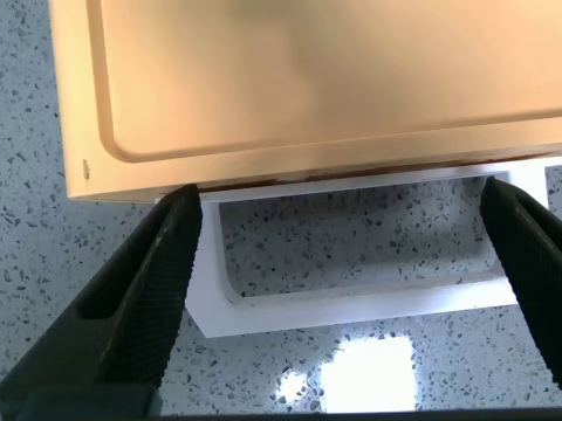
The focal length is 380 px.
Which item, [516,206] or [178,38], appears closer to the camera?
[516,206]

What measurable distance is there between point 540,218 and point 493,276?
0.198 feet

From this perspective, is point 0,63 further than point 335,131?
Yes

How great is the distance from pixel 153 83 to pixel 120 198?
0.130 feet

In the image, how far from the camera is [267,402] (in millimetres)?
189

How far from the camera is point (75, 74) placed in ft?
0.388

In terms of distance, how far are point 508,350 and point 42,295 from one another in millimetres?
235

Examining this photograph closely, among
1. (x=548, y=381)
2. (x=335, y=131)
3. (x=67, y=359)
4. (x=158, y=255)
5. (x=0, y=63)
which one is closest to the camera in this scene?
(x=67, y=359)

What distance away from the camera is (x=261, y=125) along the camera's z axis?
4.58 inches

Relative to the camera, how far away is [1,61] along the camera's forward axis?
200 millimetres

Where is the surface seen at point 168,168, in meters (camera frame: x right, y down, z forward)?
(-0.033, -0.012, 0.114)

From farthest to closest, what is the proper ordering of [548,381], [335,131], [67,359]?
[548,381], [335,131], [67,359]

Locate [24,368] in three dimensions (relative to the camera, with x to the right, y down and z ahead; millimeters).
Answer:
(-42, 26, 66)

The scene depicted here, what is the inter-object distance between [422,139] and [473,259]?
0.102m

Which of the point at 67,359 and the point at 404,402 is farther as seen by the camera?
the point at 404,402

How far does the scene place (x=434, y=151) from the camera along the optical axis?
109mm

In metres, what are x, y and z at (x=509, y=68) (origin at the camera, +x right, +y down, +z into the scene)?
(0.071, -0.044, 0.111)

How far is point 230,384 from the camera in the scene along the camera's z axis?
190 mm

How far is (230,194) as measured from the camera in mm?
138

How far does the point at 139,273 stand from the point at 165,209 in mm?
24

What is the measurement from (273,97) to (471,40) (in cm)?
6.4

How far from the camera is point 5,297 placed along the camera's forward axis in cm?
19.8

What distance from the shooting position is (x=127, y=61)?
0.397 ft
